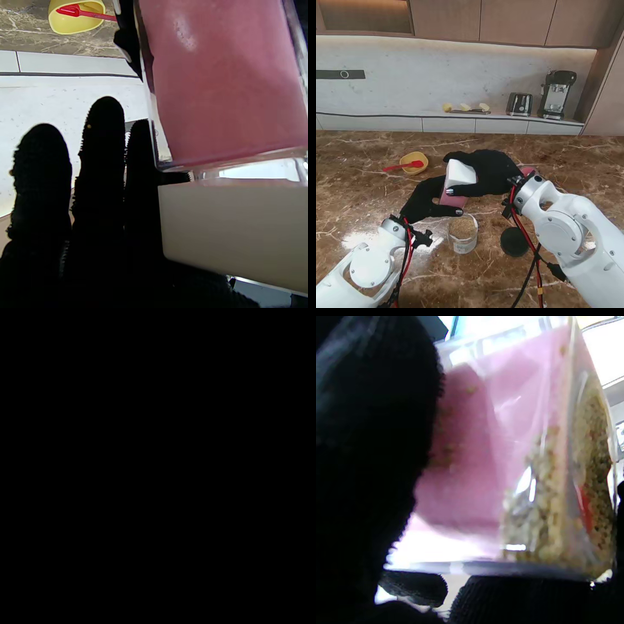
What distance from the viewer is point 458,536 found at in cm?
8.5

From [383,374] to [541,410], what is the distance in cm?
3.8

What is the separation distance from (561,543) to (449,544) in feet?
0.111

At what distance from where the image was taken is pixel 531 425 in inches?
3.12

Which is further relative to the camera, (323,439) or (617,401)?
(617,401)

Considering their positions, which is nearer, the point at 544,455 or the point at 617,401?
the point at 544,455

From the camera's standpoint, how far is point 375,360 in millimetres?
67

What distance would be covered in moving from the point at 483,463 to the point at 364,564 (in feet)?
0.122

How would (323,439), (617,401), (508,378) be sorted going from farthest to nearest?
(617,401)
(508,378)
(323,439)

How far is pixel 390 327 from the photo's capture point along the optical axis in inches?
2.71

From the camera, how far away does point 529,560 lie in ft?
0.235

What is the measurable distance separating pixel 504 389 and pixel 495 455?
0.020 metres

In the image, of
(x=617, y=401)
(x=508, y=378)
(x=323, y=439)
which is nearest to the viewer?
(x=323, y=439)

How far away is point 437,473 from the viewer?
0.089 metres

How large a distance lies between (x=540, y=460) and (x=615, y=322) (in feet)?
3.451

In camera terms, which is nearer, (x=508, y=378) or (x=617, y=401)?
(x=508, y=378)

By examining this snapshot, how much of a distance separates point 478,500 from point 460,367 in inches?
1.61

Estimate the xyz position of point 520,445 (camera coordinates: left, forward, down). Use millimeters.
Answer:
(-14, 79, -6)

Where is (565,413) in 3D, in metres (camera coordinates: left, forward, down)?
(-0.025, 0.076, -0.015)

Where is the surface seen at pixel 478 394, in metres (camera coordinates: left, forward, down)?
(-0.003, 0.089, -0.022)

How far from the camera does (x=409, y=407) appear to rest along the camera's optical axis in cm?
7.2

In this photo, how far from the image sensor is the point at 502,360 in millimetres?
89

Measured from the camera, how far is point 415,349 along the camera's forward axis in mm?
72
